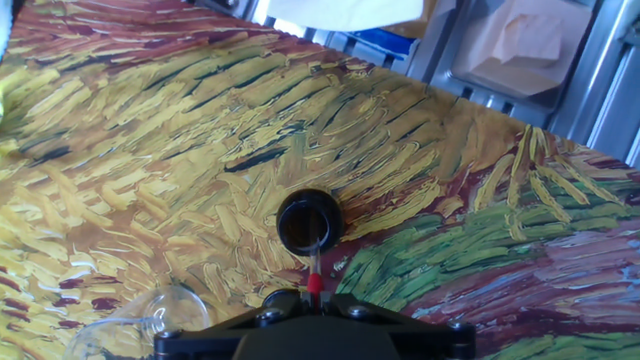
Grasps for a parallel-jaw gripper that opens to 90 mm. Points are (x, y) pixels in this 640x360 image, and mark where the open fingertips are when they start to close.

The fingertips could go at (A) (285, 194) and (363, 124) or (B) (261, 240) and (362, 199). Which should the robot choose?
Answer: B

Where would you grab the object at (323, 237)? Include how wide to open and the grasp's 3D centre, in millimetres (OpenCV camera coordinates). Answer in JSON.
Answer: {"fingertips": [[271, 194], [350, 244]], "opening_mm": 74, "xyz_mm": [-10, 35, 360]}

